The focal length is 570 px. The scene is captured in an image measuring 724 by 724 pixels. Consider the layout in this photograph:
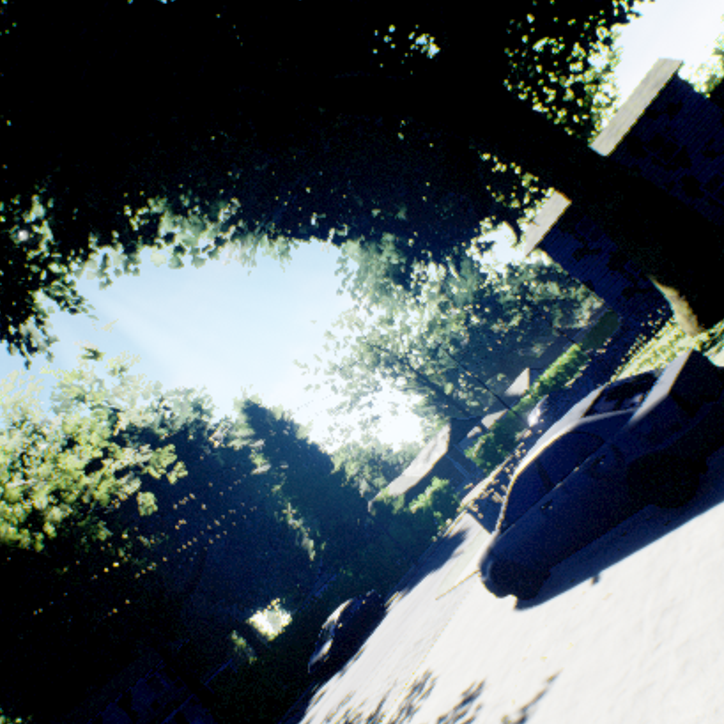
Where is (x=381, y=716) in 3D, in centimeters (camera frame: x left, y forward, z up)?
(-36, 1030, -673)

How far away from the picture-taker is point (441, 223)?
27.3 metres

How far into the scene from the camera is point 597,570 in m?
7.44

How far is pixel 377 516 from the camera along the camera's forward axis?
4178cm

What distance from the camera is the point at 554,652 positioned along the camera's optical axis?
249 inches

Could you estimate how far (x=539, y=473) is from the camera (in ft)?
26.9

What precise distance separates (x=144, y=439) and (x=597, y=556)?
5255cm

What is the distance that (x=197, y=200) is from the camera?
1636 centimetres

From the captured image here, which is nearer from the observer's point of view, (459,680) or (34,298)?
(459,680)

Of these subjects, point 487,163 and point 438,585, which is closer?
point 438,585

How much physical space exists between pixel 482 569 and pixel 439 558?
57.4 feet

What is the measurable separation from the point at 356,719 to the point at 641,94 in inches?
1327

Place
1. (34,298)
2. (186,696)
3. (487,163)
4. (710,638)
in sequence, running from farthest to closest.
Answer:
(186,696), (487,163), (34,298), (710,638)

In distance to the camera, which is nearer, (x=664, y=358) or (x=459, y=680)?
(x=459, y=680)

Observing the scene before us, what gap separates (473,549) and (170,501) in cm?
4022

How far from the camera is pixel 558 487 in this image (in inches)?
311

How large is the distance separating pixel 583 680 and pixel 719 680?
5.76ft

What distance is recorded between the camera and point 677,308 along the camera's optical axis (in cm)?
1723

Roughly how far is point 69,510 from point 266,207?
21.6 metres

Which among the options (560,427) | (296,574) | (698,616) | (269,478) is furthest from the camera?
(296,574)

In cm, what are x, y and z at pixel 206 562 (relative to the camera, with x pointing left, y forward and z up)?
(1707, 5970, -2197)

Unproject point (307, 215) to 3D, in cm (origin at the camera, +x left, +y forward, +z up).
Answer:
(212, 2184, 548)

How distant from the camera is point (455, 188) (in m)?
23.1
